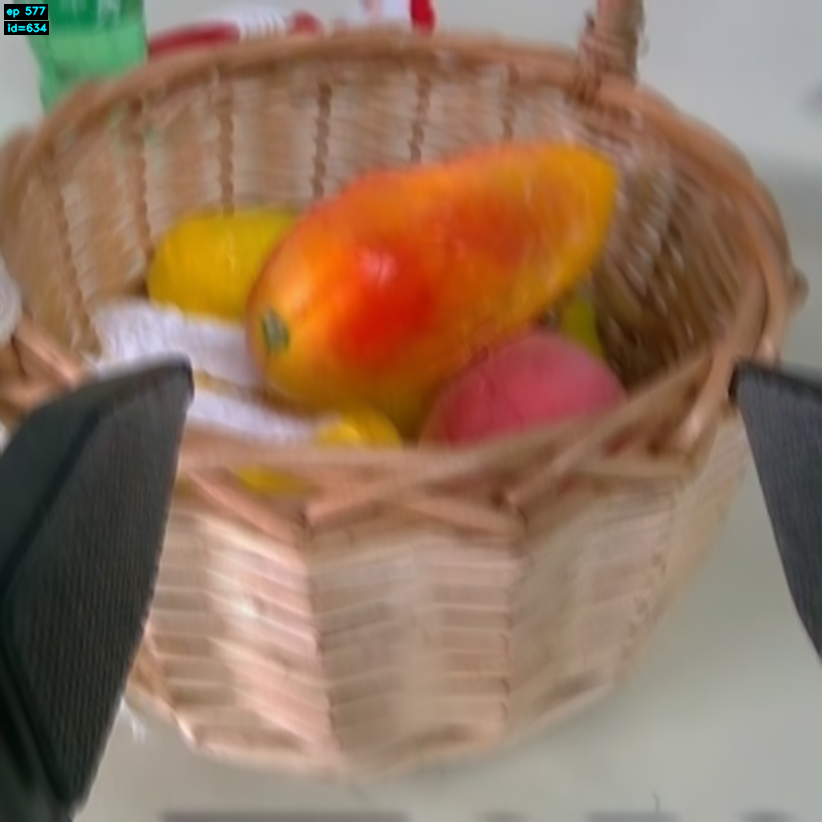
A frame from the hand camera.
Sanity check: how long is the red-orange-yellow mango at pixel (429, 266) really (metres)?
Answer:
0.104
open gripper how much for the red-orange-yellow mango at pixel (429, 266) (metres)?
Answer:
0.054
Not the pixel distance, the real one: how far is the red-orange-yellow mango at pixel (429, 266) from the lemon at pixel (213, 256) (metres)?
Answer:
0.099
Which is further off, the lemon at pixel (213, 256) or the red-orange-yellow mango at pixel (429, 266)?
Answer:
lemon
